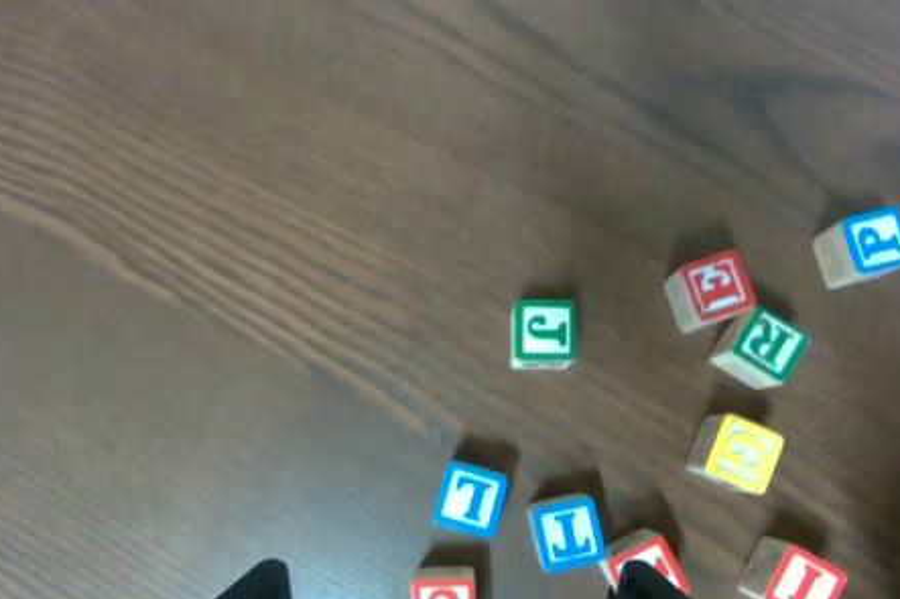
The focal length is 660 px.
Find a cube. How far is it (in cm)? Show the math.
Pixel: (710, 287)
Edge pixels: (672, 304), (746, 276)
Size in pixels = sqrt((746 - 672)^2 + (304 - 276)^2) = 79 px
Physical size: about 3.7 cm
Distance from the camera = focal length * physical size / size in pixels = 660 * 3.7 / 79 = 30.9 cm
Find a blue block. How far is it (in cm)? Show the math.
Pixel: (474, 486)
Edge pixels: (462, 533), (480, 468)
Size in pixels = sqrt((480 - 462)^2 + (533 - 468)^2) = 67 px
Physical size: about 3.2 cm
Distance from the camera = focal length * physical size / size in pixels = 660 * 3.2 / 67 = 31.5 cm
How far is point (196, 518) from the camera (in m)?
0.348
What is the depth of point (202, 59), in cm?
38.4
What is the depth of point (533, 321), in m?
0.325
